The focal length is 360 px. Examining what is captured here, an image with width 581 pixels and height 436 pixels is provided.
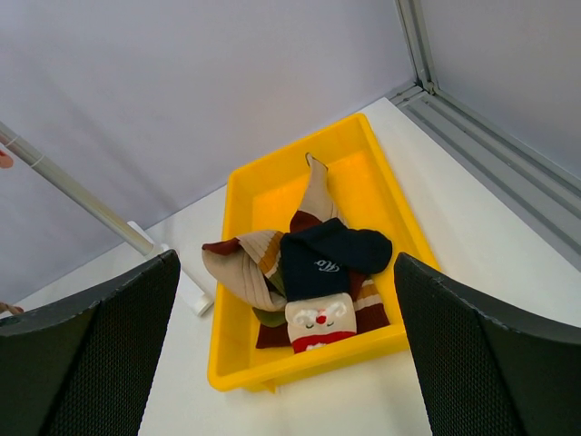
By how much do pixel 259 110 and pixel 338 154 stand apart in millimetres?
191

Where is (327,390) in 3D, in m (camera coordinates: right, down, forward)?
(0.035, 0.171, 0.352)

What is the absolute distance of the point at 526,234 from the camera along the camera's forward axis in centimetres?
36.5

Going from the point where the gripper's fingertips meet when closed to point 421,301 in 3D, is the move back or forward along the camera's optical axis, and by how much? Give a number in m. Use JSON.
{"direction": "back", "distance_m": 0.029}

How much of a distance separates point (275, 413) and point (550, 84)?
0.470 m

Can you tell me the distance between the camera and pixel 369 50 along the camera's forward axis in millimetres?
649

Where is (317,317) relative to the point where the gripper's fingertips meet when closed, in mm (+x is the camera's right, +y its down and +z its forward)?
(30, 89, 234)

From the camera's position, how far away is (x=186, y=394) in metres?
0.424

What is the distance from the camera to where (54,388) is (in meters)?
0.073

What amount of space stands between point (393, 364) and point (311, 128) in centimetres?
50.0

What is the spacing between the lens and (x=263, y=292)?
15.49 inches

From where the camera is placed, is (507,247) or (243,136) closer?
(507,247)

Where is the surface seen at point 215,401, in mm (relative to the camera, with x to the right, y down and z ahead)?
(-87, 208, 401)

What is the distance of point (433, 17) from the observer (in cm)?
56.7

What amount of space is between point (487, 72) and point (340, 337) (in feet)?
1.394

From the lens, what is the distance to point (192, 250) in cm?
62.1

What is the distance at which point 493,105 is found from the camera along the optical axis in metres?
0.525

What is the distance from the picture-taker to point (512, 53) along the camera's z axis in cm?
43.3

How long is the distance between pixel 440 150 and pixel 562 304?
26.2cm

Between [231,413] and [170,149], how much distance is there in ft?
1.602

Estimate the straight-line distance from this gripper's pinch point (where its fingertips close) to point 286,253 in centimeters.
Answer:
27.2

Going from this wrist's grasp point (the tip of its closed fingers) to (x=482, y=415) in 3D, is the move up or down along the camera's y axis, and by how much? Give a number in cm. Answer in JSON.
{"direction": "down", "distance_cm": 2.8}

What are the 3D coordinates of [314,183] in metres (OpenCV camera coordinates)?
(0.031, -0.046, 0.485)

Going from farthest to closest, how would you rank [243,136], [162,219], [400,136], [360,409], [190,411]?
[162,219] → [243,136] → [400,136] → [190,411] → [360,409]

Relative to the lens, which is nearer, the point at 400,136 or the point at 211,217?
the point at 400,136

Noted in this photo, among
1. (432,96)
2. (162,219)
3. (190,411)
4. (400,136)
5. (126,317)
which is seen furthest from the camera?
(162,219)

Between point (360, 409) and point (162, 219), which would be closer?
point (360, 409)
